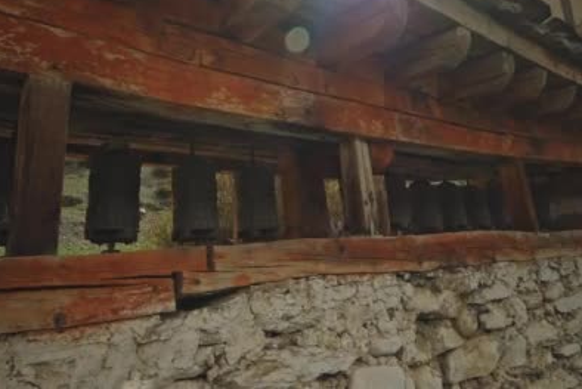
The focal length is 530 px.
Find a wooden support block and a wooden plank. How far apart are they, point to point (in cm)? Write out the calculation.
Wooden support block: pixel (39, 166), depth ~ 140.0 cm
Wooden plank: pixel (384, 258), depth ~ 205.5 cm
Gap across the image ~ 113.8 cm
Depth gap = 205.5 - 140.0 = 65.5 cm
Total distance = sqrt(gap across the image**2 + depth gap**2) = sqrt(113.8**2 + 65.5**2) = 131.3 cm
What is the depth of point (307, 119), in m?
2.018
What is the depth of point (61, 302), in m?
1.326
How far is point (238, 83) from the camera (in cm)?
185.2
